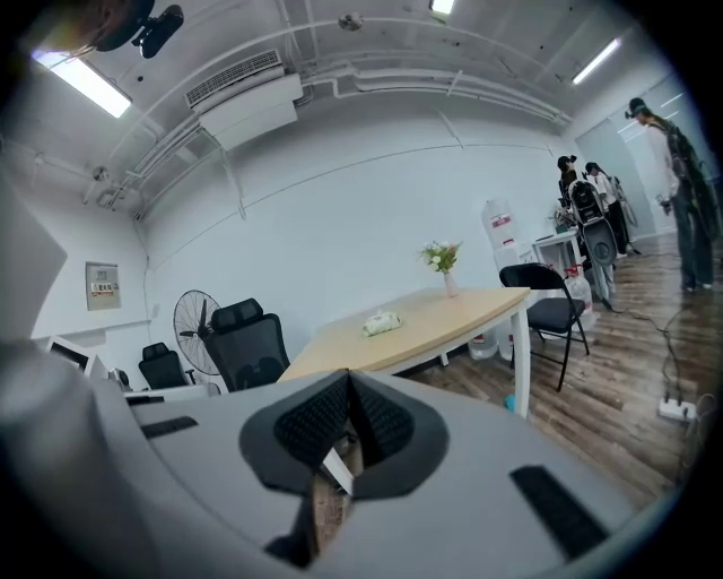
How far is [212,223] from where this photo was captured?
4.757 ft

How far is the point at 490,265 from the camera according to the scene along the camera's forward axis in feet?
4.698

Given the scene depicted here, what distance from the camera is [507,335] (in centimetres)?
103.1

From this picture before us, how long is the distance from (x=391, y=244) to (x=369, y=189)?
566mm

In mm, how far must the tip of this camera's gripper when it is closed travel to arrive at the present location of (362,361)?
421

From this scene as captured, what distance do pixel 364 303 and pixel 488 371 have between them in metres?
1.160

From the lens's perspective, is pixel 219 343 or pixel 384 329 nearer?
pixel 384 329

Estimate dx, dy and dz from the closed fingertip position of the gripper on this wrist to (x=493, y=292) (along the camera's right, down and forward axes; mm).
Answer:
(598, -37, 505)

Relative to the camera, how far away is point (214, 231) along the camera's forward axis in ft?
4.763

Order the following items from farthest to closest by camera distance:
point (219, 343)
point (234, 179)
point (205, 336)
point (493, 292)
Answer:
point (234, 179) > point (205, 336) > point (219, 343) > point (493, 292)

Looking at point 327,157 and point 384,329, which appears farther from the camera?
point 327,157

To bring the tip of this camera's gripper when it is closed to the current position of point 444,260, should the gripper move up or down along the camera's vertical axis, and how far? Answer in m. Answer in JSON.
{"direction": "up", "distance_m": 0.186}

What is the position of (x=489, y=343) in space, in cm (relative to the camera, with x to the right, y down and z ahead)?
(114.1, 46.2, 118.5)

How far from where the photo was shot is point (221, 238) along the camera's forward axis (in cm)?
145.3

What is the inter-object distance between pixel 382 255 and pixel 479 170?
1.551 meters

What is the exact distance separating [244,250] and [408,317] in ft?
5.112

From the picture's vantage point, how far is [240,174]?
1459 millimetres

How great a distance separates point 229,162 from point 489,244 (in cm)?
294.6

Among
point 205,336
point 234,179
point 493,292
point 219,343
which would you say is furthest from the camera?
point 234,179

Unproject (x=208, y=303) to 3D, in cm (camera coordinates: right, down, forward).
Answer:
(-114.5, 11.8, 109.1)

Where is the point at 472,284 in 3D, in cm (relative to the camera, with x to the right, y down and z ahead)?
(112.4, -4.0, 143.4)

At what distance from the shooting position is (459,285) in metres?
1.435

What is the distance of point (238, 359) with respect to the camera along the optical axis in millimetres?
905

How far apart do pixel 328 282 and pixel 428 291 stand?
821mm

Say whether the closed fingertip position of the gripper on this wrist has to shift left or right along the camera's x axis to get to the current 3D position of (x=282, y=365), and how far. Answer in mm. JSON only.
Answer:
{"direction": "left", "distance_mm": 464}

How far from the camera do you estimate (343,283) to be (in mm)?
1445

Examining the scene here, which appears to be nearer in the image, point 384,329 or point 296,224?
point 384,329
